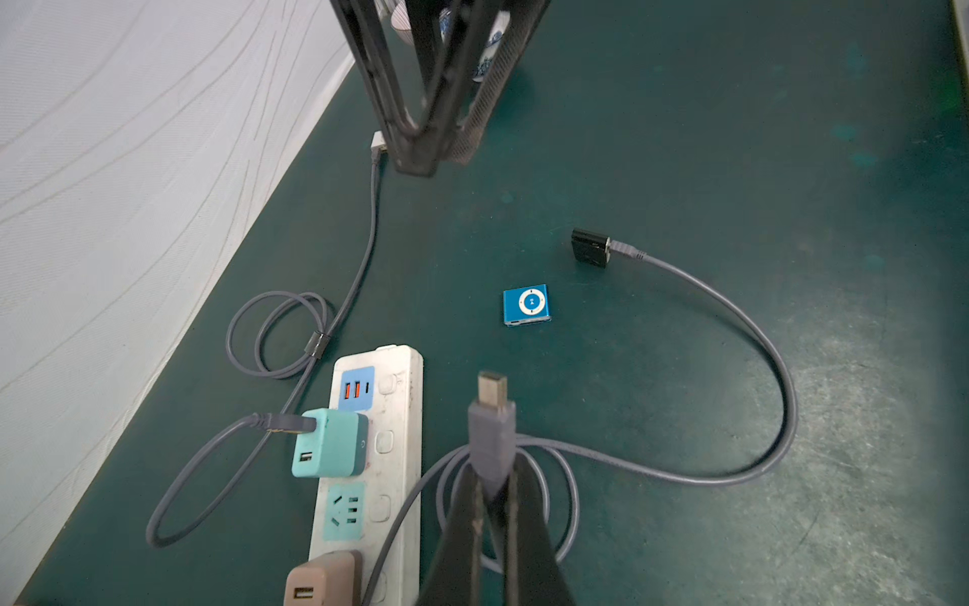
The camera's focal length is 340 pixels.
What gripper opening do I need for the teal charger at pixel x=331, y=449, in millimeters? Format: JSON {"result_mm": 47}
